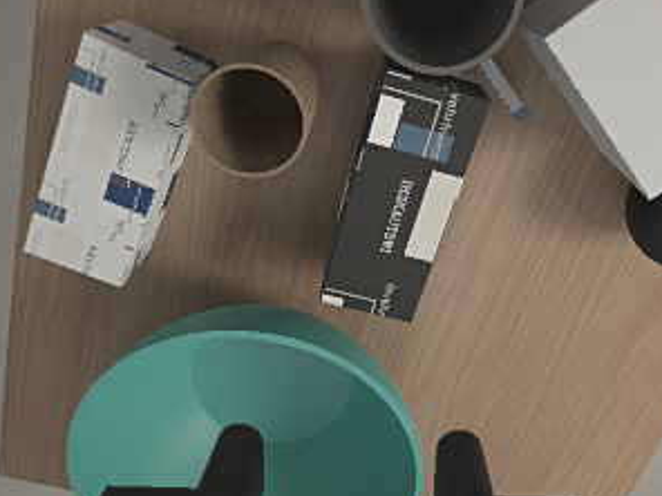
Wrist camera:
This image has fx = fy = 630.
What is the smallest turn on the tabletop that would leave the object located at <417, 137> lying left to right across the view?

approximately 76°

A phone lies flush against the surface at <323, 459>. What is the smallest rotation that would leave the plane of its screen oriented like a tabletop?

approximately 53°

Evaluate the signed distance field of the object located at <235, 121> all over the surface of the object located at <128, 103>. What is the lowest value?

approximately 0.4 inches

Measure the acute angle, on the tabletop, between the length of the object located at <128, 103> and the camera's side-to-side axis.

approximately 67°

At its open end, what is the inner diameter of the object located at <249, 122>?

approximately 2.0 inches

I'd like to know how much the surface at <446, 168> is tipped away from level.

approximately 0°

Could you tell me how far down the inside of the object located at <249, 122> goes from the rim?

approximately 3.5 inches

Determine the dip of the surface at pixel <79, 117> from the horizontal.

approximately 0°

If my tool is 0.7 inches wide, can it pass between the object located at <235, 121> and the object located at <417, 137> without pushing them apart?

yes

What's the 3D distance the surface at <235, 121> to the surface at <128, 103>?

approximately 2.2 inches

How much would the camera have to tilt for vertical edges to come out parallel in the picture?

approximately 63°

